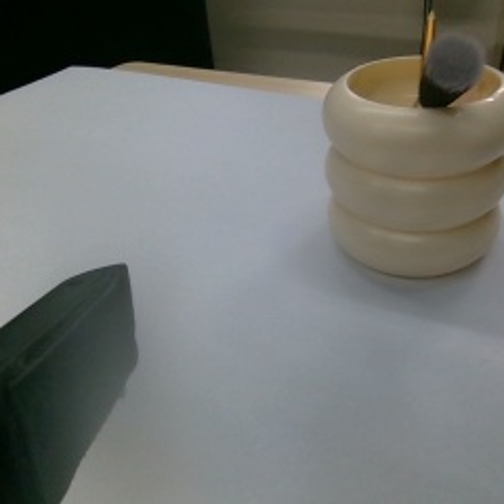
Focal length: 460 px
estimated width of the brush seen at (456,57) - 2cm
